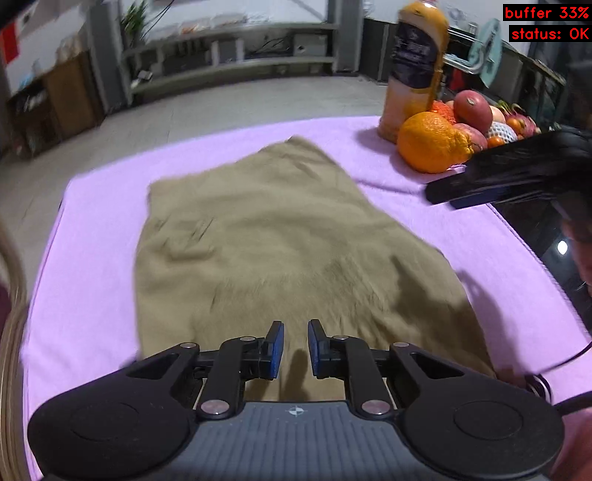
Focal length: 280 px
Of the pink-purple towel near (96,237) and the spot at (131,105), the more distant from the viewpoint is the spot at (131,105).
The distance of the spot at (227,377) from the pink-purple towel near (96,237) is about 328 mm.
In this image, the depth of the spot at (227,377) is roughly 75 mm.
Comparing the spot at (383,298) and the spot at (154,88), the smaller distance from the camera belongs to the spot at (383,298).
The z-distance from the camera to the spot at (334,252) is 256 mm.
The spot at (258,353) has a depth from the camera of 101 mm.
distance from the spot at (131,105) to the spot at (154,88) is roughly 223 mm
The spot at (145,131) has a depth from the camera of 1307 mm.
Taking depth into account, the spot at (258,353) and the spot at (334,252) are 169 mm apart.
